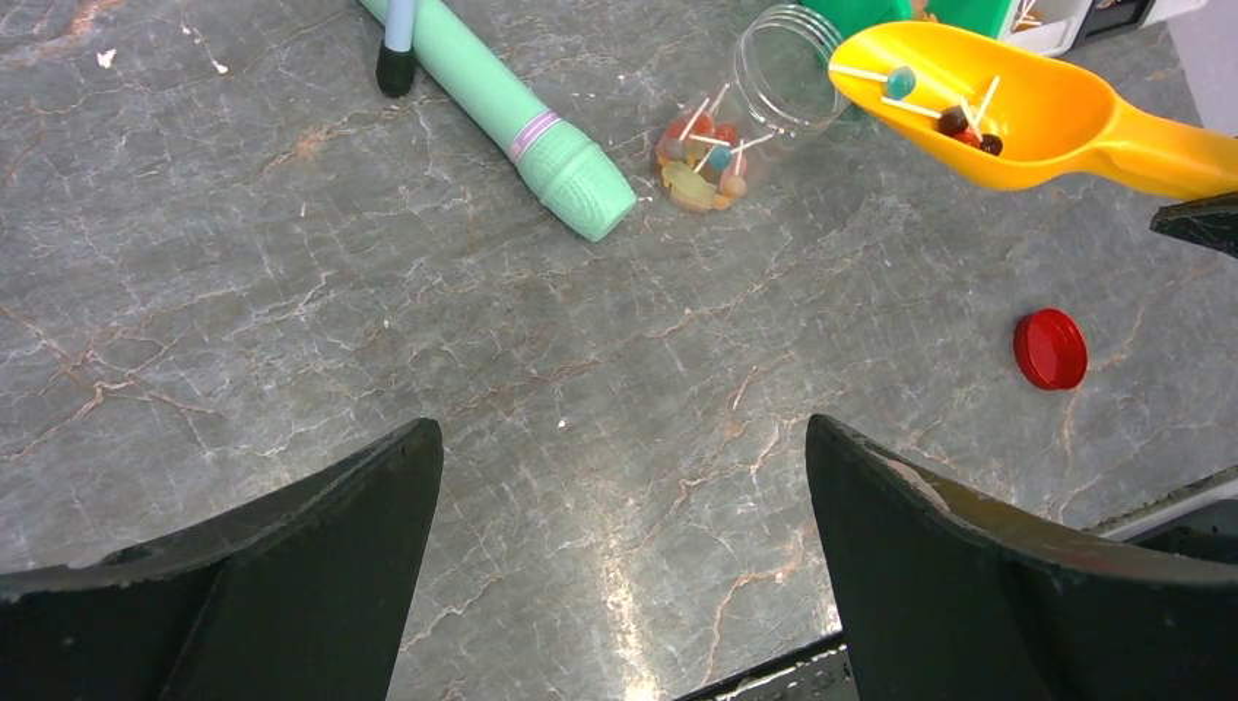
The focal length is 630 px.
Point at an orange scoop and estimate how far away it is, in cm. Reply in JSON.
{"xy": [1072, 130], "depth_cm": 26.9}
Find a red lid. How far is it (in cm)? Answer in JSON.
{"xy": [1050, 349], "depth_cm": 48.7}
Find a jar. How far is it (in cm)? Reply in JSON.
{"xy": [767, 102], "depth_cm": 30.1}
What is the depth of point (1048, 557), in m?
0.068
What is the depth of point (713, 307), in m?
0.398
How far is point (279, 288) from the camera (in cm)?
31.3
